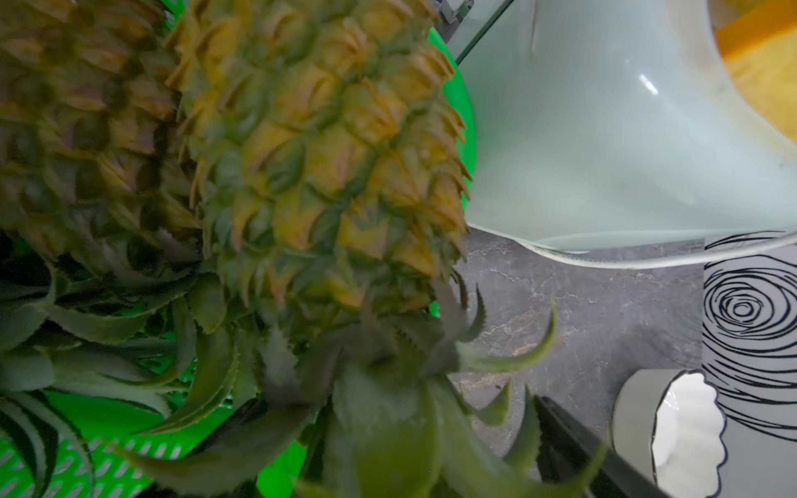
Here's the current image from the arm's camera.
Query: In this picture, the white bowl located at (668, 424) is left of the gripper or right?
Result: I'd say right.
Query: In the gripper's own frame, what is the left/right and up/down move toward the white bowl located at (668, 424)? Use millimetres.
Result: You'd move 328 mm right and 236 mm down.
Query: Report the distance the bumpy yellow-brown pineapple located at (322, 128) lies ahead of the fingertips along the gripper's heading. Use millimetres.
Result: Approx. 6 mm.
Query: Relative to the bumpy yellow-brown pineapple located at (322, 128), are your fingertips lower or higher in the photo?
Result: In the photo, the fingertips appear lower than the bumpy yellow-brown pineapple located at (322, 128).
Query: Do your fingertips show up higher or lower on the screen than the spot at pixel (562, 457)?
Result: The fingertips are higher in the photo.
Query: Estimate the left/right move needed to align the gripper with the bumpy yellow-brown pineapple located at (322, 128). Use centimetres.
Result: 1.7 cm left or so.
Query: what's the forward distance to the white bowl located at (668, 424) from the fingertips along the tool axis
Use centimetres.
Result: 14.7 cm in the pointing direction.
